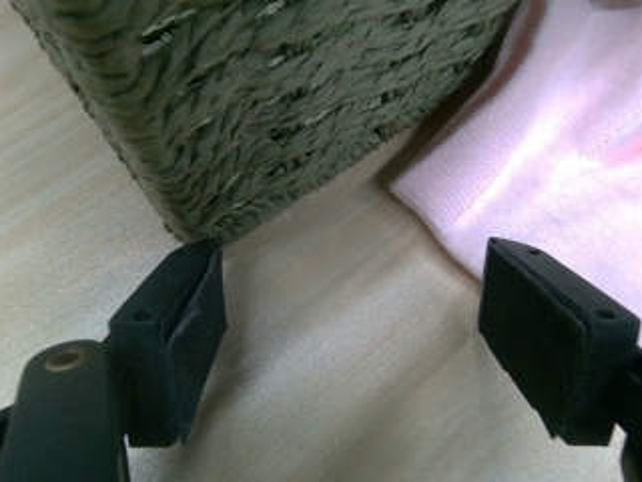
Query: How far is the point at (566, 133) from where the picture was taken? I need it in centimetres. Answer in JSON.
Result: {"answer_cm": 11.6}
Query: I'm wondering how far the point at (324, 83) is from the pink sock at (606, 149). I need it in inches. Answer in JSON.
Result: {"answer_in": 3.3}
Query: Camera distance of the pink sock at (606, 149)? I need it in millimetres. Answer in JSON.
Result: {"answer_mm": 115}
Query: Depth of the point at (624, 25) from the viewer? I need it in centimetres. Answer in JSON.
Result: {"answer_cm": 12.0}
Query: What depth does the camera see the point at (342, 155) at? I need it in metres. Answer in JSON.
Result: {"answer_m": 0.111}
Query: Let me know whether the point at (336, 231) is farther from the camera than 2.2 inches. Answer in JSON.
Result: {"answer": true}
